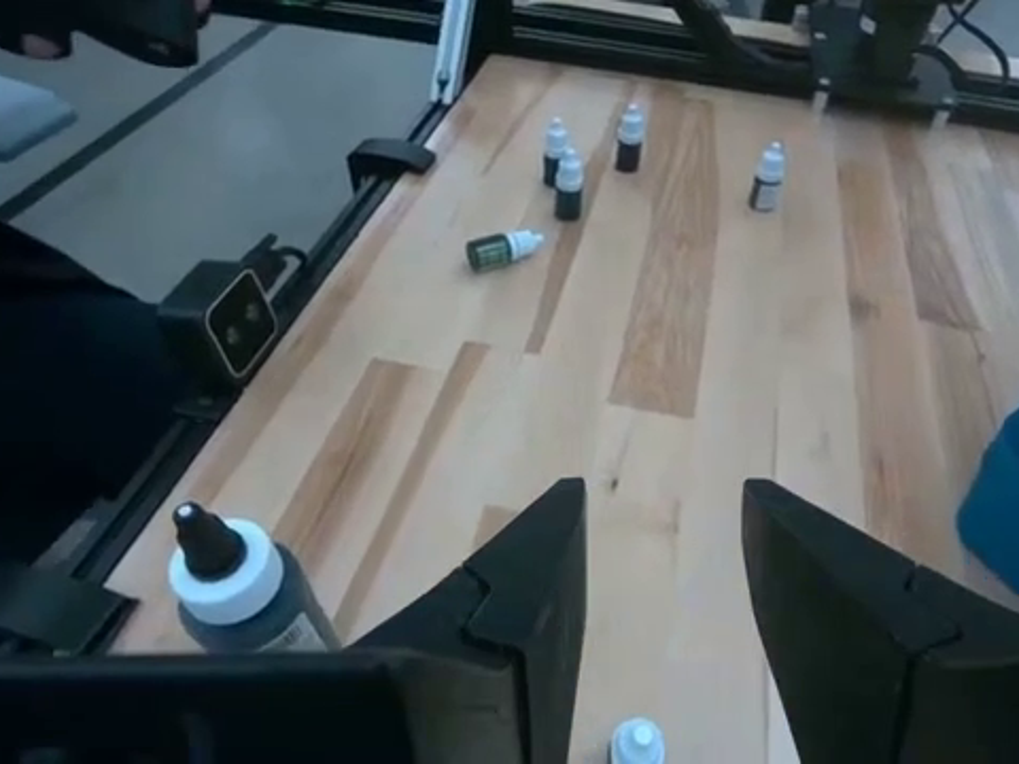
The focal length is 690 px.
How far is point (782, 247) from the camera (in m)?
0.47
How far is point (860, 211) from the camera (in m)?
0.51
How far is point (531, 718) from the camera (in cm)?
6.4
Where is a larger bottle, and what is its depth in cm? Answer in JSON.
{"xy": [249, 612], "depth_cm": 19.5}
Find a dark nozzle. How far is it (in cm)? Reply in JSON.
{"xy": [211, 544], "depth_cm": 18.4}
